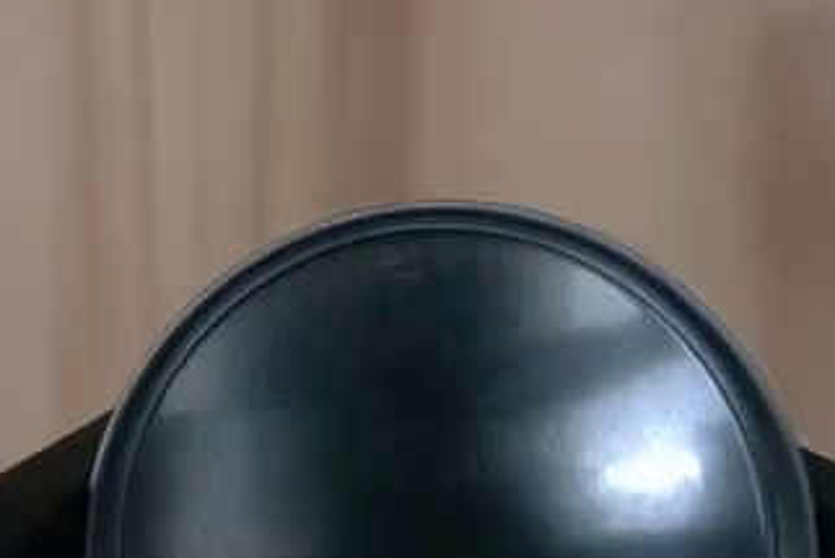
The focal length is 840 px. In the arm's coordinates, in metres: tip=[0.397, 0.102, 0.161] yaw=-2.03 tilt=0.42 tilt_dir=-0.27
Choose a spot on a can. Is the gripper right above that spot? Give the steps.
Can: at (449, 489)
Where the gripper would land: (436, 450)
Offset right in the image ≈ 0.001 m
Offset up in the image ≈ 0.000 m
Image right, in the arm's axes = (cos(yaw), sin(yaw)) = (cos(-2.03), sin(-2.03)) = (-0.443, -0.896)
Image up, in the arm's axes = (-sin(yaw), cos(yaw)) = (0.896, -0.443)
Move = offset right * image right + offset up * image up = 0.001 * (-0.443, -0.896) + 0.000 * (0.896, -0.443) = (0.000, -0.001) m
Target = tip + move = (0.397, 0.102) + (0.000, -0.001) = (0.397, 0.101) m
Distance to move = sqrt(0.000^2 + (-0.001)^2) = 0.001 m
Lined up (within 0.02 m)? 0.001 < 0.02, so yes
